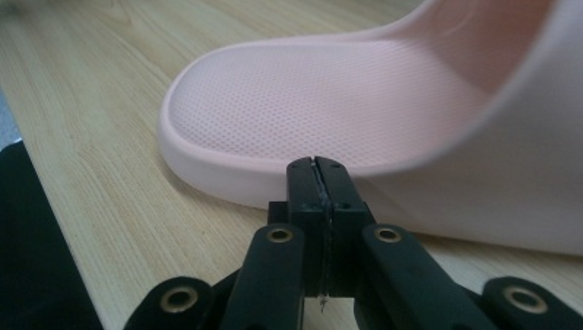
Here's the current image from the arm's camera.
(1) distance camera the spot at pixel (380, 196)
Measure in millimetres. A rough figure will do. Just the number.
Solution: 95
(2) Please tell me the depth of the spot at pixel (152, 133) as seen from the camera. Measure in millimetres. A rough figure will do. Just the number.
Solution: 172
(3) Tell me the distance from the camera to the spot at pixel (547, 155). Measure in millimetres. A rough figure will do. Just the number.
Solution: 84
(4) What's the spatial distance between the spot at pixel (152, 5) and the spot at pixel (89, 203)? Measure in millimetres. A rough figure will do. Just the number.
Solution: 180
(5) Guess how far the spot at pixel (89, 203) is from the lens. Measure in millimetres. A rough figure will do. Just the number.
Solution: 150
(6) Estimate depth: the spot at pixel (37, 29). Measure in millimetres. A rough figure will do. Just the number.
Solution: 252
